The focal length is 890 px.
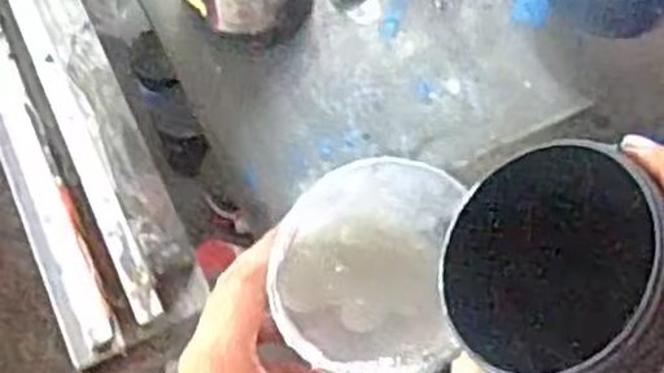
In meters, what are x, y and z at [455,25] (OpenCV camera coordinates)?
(0.093, -0.123, 0.675)

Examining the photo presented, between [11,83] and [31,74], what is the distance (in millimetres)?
20

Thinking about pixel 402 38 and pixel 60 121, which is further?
pixel 402 38

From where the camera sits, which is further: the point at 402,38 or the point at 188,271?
the point at 402,38

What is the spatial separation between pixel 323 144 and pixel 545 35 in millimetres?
190

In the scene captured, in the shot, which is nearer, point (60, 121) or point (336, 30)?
point (60, 121)

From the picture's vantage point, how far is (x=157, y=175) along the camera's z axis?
62.9cm

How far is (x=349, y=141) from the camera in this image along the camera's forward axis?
2.079ft

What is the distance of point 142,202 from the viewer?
0.606 m

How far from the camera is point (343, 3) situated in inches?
18.77

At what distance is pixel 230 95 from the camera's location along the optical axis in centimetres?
64.8

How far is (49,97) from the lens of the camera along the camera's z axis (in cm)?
61.0

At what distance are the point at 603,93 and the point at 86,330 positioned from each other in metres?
0.408

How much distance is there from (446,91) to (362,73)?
0.063 metres

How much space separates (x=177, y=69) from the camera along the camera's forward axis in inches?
25.66

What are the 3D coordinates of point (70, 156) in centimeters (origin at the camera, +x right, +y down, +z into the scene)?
(-17.7, -2.1, 59.2)

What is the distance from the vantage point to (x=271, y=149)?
0.636 m

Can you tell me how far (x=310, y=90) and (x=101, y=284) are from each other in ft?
0.667

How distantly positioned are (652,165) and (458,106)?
0.291 meters

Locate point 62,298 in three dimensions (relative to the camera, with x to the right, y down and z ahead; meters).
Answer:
(-0.171, 0.070, 0.562)

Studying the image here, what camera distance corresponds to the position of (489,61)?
0.667 metres
